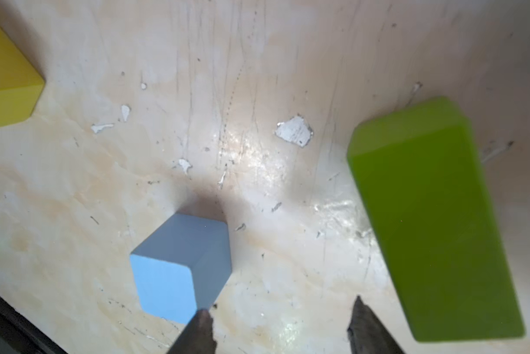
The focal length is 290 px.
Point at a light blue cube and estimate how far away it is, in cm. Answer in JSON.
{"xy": [180, 262], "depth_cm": 11.4}
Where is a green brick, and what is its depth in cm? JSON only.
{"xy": [466, 280], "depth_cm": 8.0}
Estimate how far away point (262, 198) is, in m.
0.128
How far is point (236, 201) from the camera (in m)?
0.132
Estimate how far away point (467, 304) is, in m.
0.082
